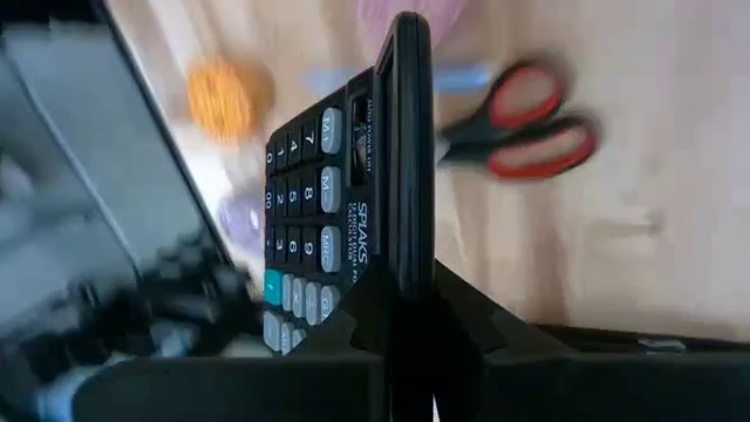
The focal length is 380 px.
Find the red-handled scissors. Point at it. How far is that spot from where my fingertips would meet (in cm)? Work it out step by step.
Where the fingertips would meet: pixel (410, 277), depth ≈ 10.9 cm
Red-handled scissors: pixel (530, 147), depth ≈ 22.8 cm
Ahead = object depth - fingertip depth = 22.8 - 10.9 = 11.9 cm
Right of the fingertips ≈ 8.4 cm
Down from the fingertips ≈ -5.8 cm
Distance = sqrt(ahead^2 + right^2 + down^2) = sqrt(11.9^2 + 8.4^2 + (-5.8)^2) = 15.7 cm
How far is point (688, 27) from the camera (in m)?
0.177
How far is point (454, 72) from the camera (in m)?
0.225
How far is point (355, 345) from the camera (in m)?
0.060
